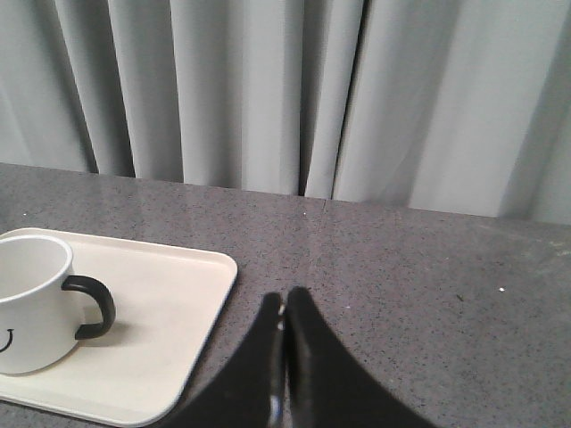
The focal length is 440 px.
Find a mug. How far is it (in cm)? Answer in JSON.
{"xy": [32, 303], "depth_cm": 34.4}
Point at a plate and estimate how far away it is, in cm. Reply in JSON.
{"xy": [169, 357], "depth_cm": 39.6}
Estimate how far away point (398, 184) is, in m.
0.67
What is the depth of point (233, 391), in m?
0.07
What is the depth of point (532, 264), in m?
0.54
